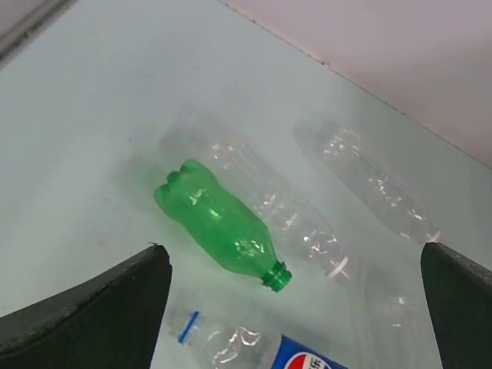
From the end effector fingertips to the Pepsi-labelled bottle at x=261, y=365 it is 25.8 cm.
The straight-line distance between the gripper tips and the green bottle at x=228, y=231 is 28.3 cm.
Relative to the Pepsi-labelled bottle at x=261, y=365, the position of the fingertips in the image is higher.
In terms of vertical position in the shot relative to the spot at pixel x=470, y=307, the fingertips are further up.
